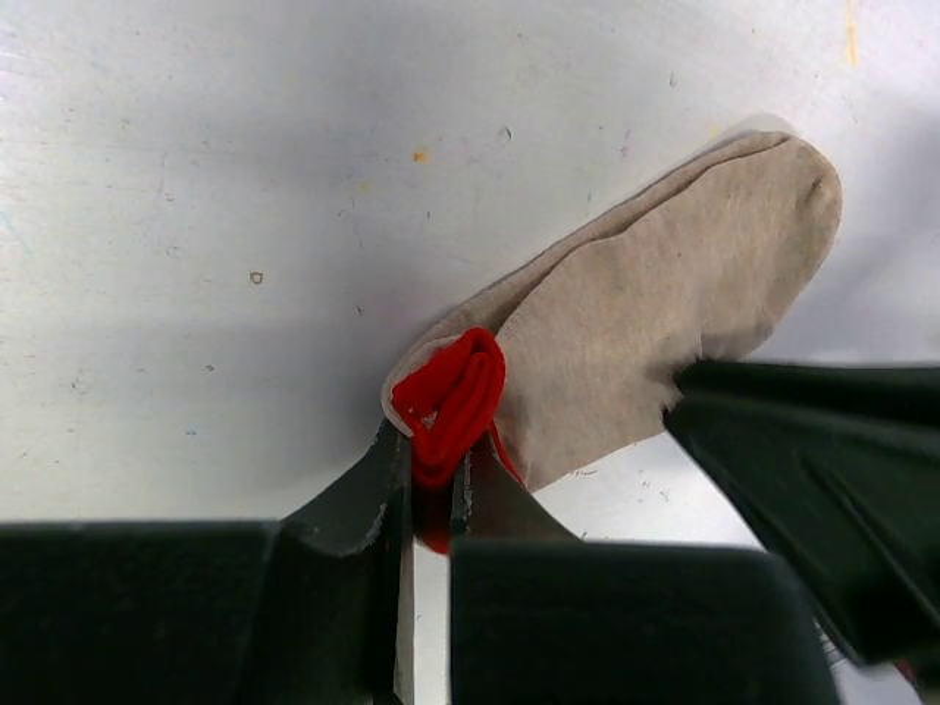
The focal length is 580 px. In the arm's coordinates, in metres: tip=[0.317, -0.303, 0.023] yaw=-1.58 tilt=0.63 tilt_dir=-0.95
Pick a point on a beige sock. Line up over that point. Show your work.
Beige sock: pixel (691, 270)
Going straight down, the gripper lands at: (423, 400)
Error right in the picture ~ 0.086 m
Error up in the picture ~ 0.026 m
Picture right, in the arm's axes = (cos(yaw), sin(yaw)) = (cos(-1.58), sin(-1.58)) = (-0.009, -1.000)
Picture up, in the arm's axes = (-sin(yaw), cos(yaw)) = (1.000, -0.009)
Move = error right * picture right + error up * picture up = 0.086 * (-0.009, -1.000) + 0.026 * (1.000, -0.009) = (0.025, -0.086) m
Target = tip + move = (0.317, -0.303) + (0.025, -0.086) = (0.342, -0.389) m
Length of the move = sqrt(0.025**2 + (-0.086)**2) = 0.090 m
Already lined up (within 0.02 m)? 0.090 >= 0.02, so no
